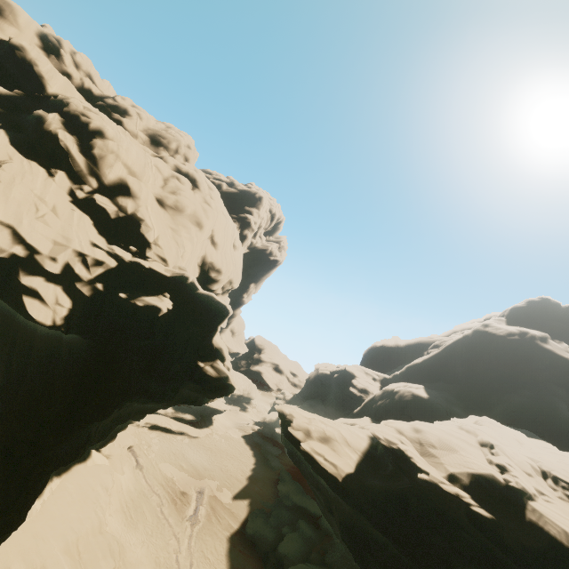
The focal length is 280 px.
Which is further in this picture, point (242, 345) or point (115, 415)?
point (242, 345)

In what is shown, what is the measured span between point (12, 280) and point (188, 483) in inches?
1324

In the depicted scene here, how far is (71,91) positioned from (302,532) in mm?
53879

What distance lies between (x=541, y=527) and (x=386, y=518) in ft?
26.4

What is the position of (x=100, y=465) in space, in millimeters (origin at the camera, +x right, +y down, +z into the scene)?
(-19238, 18959, 29812)

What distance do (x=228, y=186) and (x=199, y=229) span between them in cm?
2905

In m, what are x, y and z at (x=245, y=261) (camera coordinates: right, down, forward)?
(-8.09, -4.74, 59.50)

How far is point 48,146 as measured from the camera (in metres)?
20.4

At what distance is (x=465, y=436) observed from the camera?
21719mm

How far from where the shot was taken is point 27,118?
21.9 meters

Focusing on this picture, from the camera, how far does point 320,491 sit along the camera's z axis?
24938 millimetres

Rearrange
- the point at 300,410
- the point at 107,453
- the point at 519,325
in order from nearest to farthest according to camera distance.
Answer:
1. the point at 300,410
2. the point at 107,453
3. the point at 519,325

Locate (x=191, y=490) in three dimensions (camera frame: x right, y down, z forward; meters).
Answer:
(-11.35, 25.14, 34.75)

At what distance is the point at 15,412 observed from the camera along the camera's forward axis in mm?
13477

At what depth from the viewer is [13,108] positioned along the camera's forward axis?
2259 cm

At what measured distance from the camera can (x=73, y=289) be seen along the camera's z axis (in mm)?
14992

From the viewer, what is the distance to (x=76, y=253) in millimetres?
15359

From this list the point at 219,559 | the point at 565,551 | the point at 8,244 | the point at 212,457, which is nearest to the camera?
the point at 8,244

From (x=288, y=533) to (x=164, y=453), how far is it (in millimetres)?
18998

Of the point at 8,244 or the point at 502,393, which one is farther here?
the point at 502,393

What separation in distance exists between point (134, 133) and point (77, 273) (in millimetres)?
24679

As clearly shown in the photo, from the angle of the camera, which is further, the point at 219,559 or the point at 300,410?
the point at 219,559

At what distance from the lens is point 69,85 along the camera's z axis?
29.5 m
